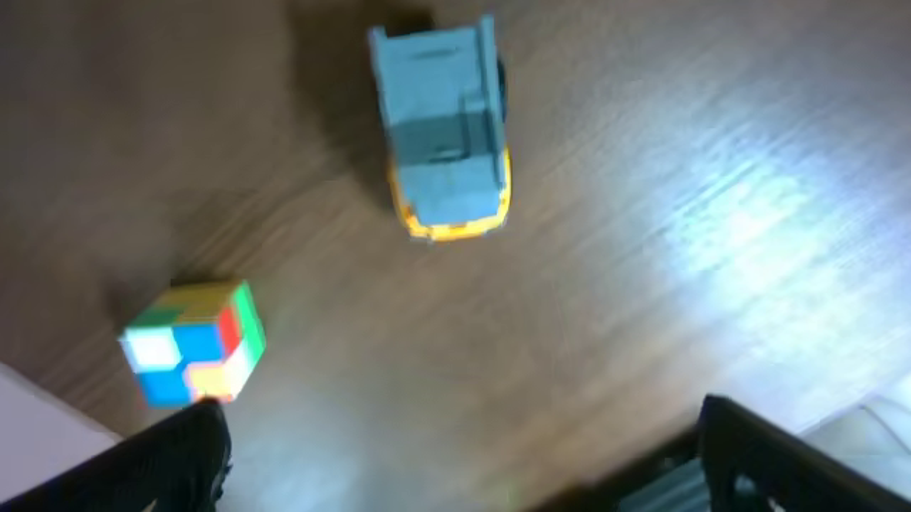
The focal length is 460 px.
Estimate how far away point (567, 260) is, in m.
0.29
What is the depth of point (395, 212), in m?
0.27
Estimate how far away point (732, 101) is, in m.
0.25
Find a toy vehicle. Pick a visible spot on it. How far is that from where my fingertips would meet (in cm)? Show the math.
Where the fingertips would meet: pixel (450, 423), depth ≈ 9.5 cm
Toy vehicle: pixel (437, 68), depth ≈ 18.3 cm
Forward = object depth - fingertip depth = 18.3 - 9.5 = 8.8 cm
Right of the fingertips ≈ -0.5 cm
Down from the fingertips ≈ -10.8 cm
Distance = sqrt(forward^2 + right^2 + down^2) = sqrt(8.8^2 + (-0.5)^2 + (-10.8)^2) = 13.9 cm
